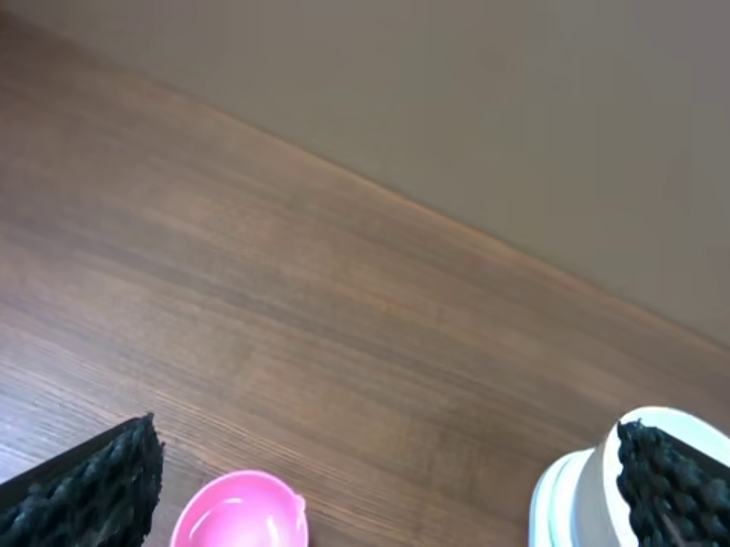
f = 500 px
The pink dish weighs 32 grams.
Please report the distance between the lens and pixel column 726, row 198. Give it in cm.
Answer:
Roughly 48 centimetres.
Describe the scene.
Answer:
A brown wood-grain surface runs diagonally across the view, with a plain grey-brown area beyond it. A small pink dish with a little spout sits at the bottom, and a white cup-like container with pale round pieces at its base is at the lower right. Two dark, textured gripper fingers show at the lower left and right edges.
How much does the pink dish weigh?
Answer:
32 grams
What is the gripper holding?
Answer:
Nothing between its jaws
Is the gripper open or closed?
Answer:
Open
Give me the range from the camera to pixel column 73, row 146. Give it in cm.
Answer:
Roughly 48 centimetres.
